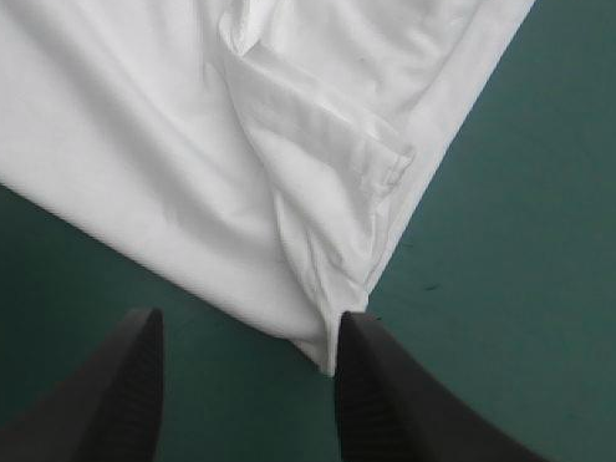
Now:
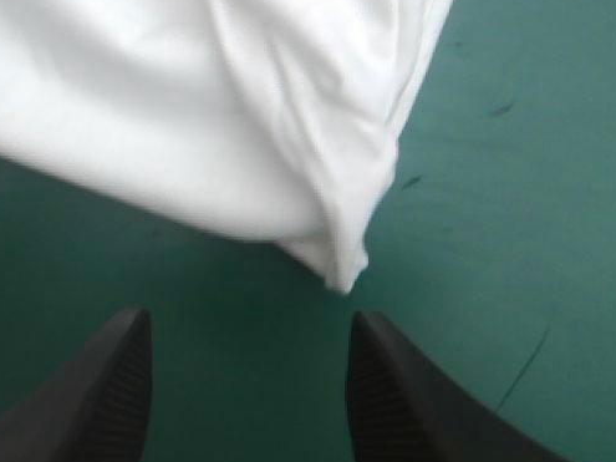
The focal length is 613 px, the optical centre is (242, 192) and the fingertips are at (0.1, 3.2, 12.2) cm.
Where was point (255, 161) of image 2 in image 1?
[288, 291]
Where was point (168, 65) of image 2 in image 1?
[246, 230]
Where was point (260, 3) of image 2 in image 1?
[304, 212]
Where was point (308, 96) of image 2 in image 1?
[323, 263]
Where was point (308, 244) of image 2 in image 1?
[311, 344]
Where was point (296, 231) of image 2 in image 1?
[307, 334]
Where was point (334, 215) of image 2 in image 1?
[330, 329]
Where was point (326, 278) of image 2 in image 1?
[320, 366]
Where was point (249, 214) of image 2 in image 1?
[280, 320]
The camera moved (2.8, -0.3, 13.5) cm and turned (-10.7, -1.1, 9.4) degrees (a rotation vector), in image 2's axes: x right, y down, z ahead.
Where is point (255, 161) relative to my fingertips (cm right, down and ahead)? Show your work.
In image 1: (288, 291)
Lens distortion: small
Corrected for the turn = (288, 291) rotated by (10.7, 1.1, -9.4) degrees = (305, 167)
Shift in x = 305 - 255 = 50 px
Pixels from centre = 305 - 242 = 63 px
Depth = (focal length · move right - pixels from centre · move ahead) / shift = (613 · 2.8 - 63 · 13.5) / 50 = (1716.4 - 850.5) / 50 = 865.9 / 50 = 17.3 cm
Right of the camera = (x - centre x) · depth / focal length = (255 - 242) · 17.3 / 613 = 0.4 cm
Down from the camera = (y - centre y) · depth / focal length = (161 - 192) · 17.3 / 613 = -0.9 cm
Offset = (right, down, depth) - fingertips = (0.4, -0.9, 17.3) - (0.1, 3.2, 12.2) = (0.3, -4.1, 5.1) cm
Between the fingers? no
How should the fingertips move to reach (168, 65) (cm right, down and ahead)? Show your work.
In image 1: (246, 230)
Lens distortion: small
Corrected for the turn = (246, 230) rotated by (10.7, 1.1, -9.4) degrees = (255, 113)
Shift in x = 255 - 168 = 87 px
Pixels from centre = 255 - 242 = 13 px
Depth = (focal length · move right - pixels from centre · move ahead) / shift = (613 · 2.8 - 13 · 13.5) / 87 = (1716.4 - 175.5) / 87 = 1540.9 / 87 = 17.7 cm
Right of the camera = (x - centre x) · depth / focal length = (168 - 242) · 17.7 / 613 = -2.1 cm
Down from the camera = (y - centre y) · depth / focal length = (65 - 192) · 17.7 / 613 = -3.7 cm
Offset = (right, down, depth) - fingertips = (-2.1, -3.7, 17.7) - (0.1, 3.2, 12.2) = (-2.2, -6.9, 5.5) cm
Between the fingers? no
